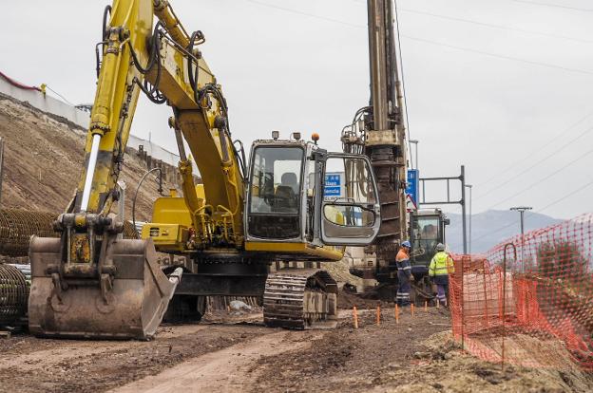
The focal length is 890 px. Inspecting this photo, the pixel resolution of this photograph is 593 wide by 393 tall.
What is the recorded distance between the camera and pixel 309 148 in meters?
15.0

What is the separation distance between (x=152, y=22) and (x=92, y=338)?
438 centimetres

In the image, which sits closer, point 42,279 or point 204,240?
point 42,279

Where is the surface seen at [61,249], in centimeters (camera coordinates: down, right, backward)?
(63, -281, -1066)

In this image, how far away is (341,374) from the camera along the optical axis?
28.2 feet

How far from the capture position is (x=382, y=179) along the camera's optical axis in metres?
23.2

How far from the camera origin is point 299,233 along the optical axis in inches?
583

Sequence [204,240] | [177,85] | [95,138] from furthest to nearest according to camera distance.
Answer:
[204,240]
[177,85]
[95,138]

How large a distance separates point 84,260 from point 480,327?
16.8 ft

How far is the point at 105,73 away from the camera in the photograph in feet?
36.4

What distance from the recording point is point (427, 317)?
16891 millimetres

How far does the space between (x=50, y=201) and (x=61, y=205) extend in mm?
405

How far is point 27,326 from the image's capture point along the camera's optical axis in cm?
1198

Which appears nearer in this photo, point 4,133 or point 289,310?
point 289,310

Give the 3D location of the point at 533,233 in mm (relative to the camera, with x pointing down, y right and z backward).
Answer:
(415, 2692, -10141)

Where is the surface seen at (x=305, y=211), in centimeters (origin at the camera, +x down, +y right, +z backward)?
(24, 15, -1484)

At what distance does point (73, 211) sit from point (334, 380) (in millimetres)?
4316

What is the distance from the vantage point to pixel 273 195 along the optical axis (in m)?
15.0

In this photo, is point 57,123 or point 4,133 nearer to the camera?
point 4,133

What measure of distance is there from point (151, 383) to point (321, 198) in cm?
753

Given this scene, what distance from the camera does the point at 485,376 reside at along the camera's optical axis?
774cm

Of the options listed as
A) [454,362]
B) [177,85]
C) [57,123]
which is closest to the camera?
[454,362]

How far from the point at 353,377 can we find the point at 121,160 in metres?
4.59
